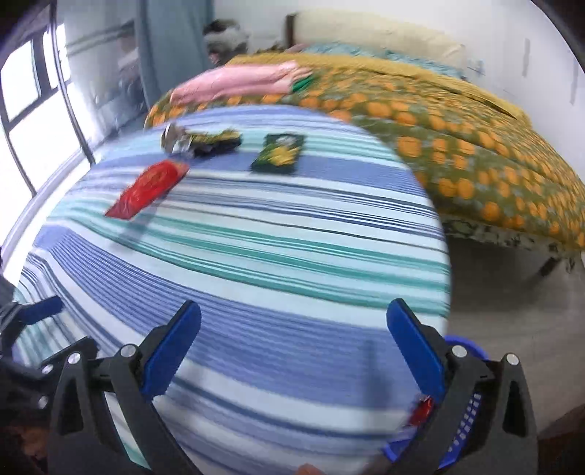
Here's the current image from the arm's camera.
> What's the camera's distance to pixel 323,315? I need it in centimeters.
14.0 centimeters
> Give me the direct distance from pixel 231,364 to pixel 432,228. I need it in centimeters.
20.4 centimeters
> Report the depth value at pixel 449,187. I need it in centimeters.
36.0 centimeters
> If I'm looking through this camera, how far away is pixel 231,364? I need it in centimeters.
12.0 centimeters
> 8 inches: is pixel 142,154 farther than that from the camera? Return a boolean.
true
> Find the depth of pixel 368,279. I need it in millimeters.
155 millimeters
